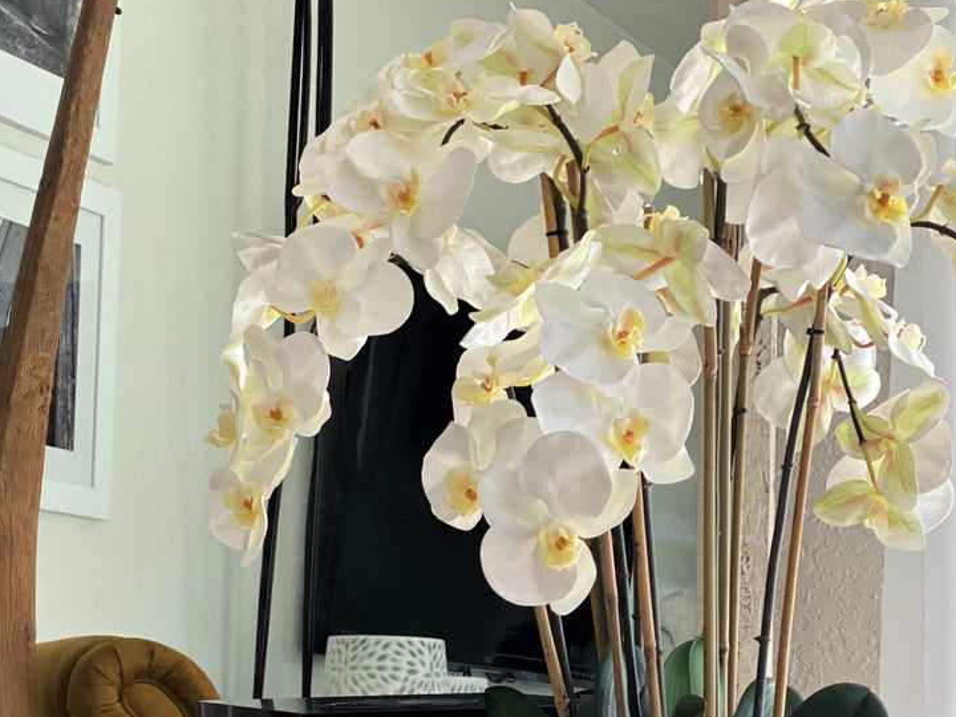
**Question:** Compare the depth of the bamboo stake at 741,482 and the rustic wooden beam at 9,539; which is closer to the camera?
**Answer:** bamboo stake

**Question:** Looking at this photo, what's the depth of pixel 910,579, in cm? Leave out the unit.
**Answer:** 307.4

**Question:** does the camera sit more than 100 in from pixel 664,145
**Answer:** nope

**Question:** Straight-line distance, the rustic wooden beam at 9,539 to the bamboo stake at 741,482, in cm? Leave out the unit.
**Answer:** 122.3

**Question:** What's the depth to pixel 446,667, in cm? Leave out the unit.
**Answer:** 316.0

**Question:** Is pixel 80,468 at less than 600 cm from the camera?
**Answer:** yep

